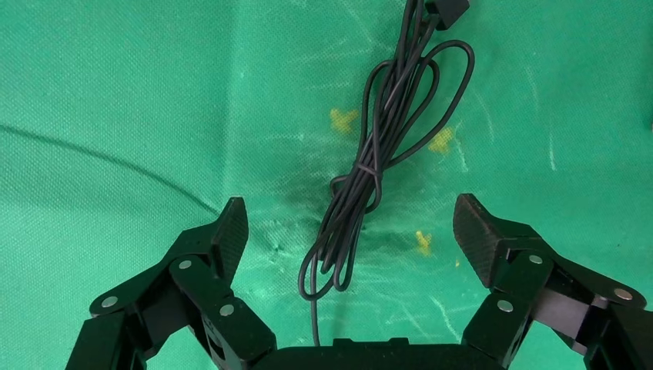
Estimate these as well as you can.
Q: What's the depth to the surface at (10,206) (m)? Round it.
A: roughly 0.16 meters
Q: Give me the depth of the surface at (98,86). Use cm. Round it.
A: roughly 15 centimeters
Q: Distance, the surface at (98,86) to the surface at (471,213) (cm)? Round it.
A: roughly 17 centimeters
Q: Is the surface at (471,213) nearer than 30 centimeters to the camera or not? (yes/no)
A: yes
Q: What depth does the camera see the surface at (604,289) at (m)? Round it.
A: roughly 0.09 meters
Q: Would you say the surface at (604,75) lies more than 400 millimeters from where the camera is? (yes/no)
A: no
